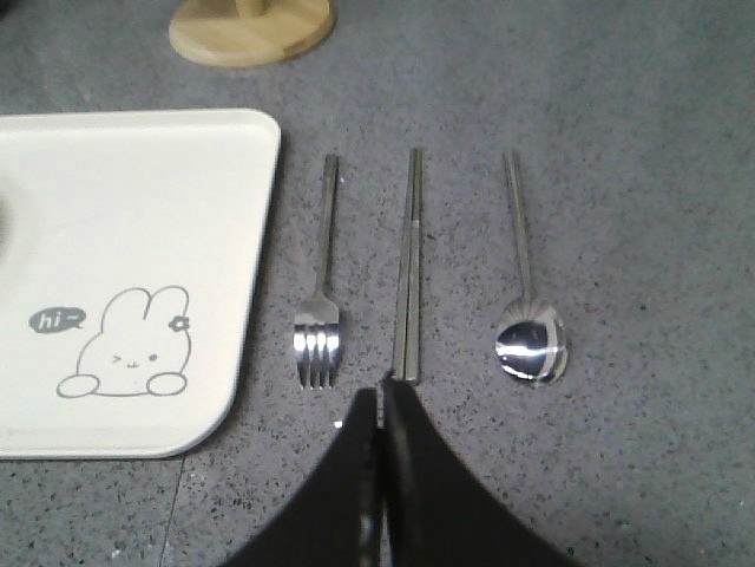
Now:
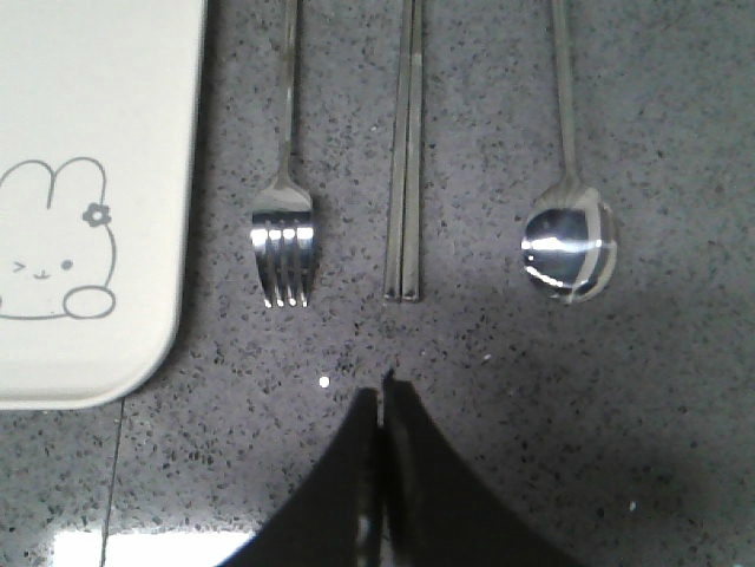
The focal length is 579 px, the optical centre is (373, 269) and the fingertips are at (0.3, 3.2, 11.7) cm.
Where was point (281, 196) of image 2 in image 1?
[316, 307]
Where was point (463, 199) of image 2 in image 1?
[451, 313]
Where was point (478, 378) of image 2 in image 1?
[466, 442]
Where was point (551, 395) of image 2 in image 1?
[525, 455]
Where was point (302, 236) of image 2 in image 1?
[331, 335]
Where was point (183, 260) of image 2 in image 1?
[241, 353]
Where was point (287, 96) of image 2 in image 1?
[323, 246]
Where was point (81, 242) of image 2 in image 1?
[166, 342]
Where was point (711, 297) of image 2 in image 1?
[646, 382]
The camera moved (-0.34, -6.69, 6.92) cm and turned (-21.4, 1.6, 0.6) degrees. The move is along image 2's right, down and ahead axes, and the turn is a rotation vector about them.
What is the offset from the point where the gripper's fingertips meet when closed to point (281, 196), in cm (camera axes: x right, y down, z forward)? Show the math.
Same point in image 1: (316, 307)
Lens distortion: small
Without the rotation = (316, 307) rotated by (21.4, -1.6, -0.6) degrees = (296, 85)
Shift in y = 85 - 196 = -111 px
Pixels from centre = 85 - 269 = -184 px
Depth = (focal length · move down - pixels from centre · move ahead) / shift = (579 · (-6.69) - (-184) · 6.92) / (-111) = (-3873.51 - (-1273.28)) / (-111) = -2600.23 / (-111) = 23.4 cm
Right of the camera = (x - centre x) · depth / focal length = (281 - 373) · 23.4 / 579 = -3.7 cm
Down from the camera = (y - centre y) · depth / focal length = (196 - 269) · 23.4 / 579 = -3.0 cm
Offset = (right, down, depth) - fingertips = (-3.7, -3.0, 23.4) - (0.3, 3.2, 11.7) = (-4.0, -6.2, 11.7) cm
Is that point where the fingertips would close? no
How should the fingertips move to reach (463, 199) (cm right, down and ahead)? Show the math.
Same point in image 1: (451, 313)
Lens distortion: small
Without the rotation = (451, 313) rotated by (21.4, -1.6, -0.6) degrees = (437, 91)
Shift in y = 91 - 199 = -108 px
Pixels from centre = 91 - 269 = -178 px
Depth = (focal length · move down - pixels from centre · move ahead) / shift = (579 · (-6.69) - (-178) · 6.92) / (-108) = (-3873.51 - (-1231.76)) / (-108) = -2641.75 / (-108) = 24.5 cm
Right of the camera = (x - centre x) · depth / focal length = (463 - 373) · 24.5 / 579 = 3.8 cm
Down from the camera = (y - centre y) · depth / focal length = (199 - 269) · 24.5 / 579 = -3.0 cm
Offset = (right, down, depth) - fingertips = (3.8, -3.0, 24.5) - (0.3, 3.2, 11.7) = (3.5, -6.2, 12.8) cm
Is that point where the fingertips would close? no
